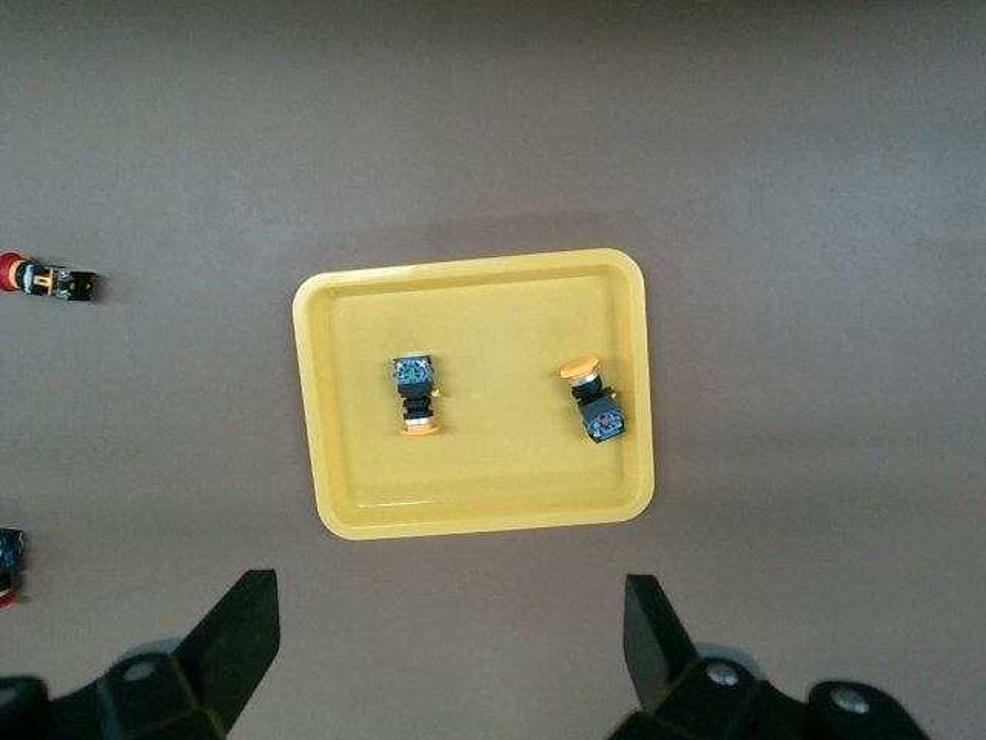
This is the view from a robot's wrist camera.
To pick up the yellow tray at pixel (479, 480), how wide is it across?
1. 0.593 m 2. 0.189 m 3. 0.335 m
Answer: 3
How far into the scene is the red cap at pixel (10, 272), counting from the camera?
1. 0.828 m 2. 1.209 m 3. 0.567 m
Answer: 3
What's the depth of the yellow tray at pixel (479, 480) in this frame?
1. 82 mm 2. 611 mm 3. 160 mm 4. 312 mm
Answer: 2
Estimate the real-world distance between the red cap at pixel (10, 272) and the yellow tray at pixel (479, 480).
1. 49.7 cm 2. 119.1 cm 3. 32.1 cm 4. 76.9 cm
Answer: 1
